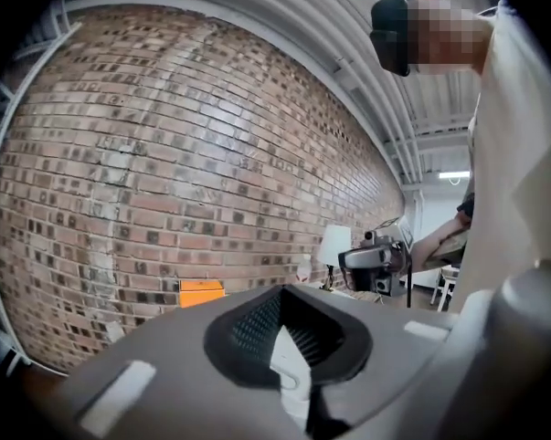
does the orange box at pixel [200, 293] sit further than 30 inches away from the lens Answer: Nope
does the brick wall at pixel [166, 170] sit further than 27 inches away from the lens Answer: Nope
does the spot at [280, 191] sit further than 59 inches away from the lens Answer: Nope
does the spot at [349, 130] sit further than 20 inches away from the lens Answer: Yep
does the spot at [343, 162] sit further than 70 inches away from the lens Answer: Nope
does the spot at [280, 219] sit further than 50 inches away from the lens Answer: Nope
